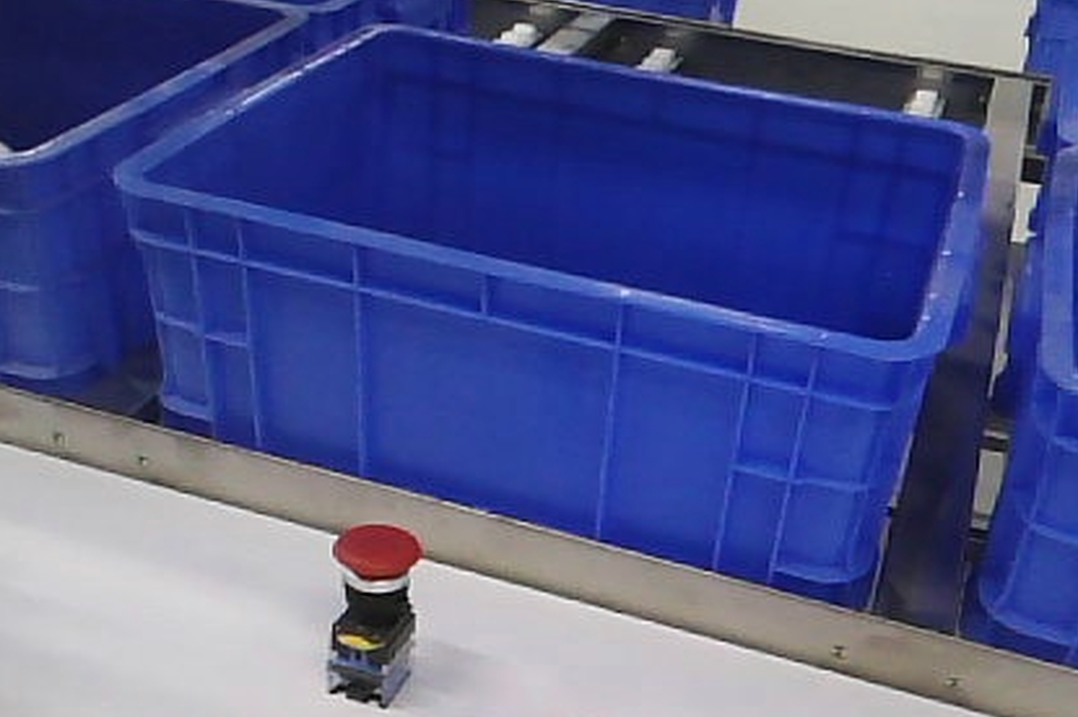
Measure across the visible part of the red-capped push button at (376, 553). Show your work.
Actual span ~ 3.8 cm
Edge pixels: (333, 553), (422, 553)
Span in pixels = 422 - 333 = 89 px
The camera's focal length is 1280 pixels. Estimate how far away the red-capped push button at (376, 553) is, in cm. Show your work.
Distance = focal length * actual span / span in pixels = 1280 * 3.8 / 89 = 54.7 cm
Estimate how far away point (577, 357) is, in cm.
61.9
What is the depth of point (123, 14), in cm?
94.4
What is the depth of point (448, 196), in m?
0.930
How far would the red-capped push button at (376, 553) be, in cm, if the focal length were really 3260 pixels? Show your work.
Distance = focal length * actual span / span in pixels = 3260 * 3.8 / 89 = 139.2 cm
